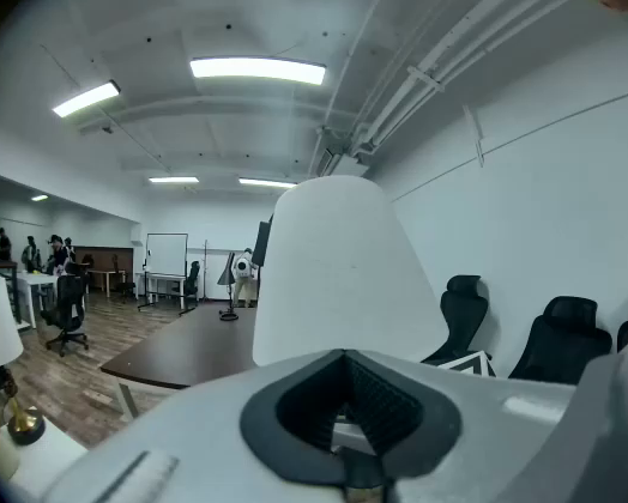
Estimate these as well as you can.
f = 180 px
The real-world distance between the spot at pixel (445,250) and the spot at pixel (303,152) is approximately 310cm.
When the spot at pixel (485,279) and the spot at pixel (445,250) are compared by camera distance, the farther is the spot at pixel (445,250).
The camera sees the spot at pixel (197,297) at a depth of 440cm.
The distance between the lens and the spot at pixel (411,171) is 188cm.
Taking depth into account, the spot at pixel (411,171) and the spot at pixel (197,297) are 541cm apart.
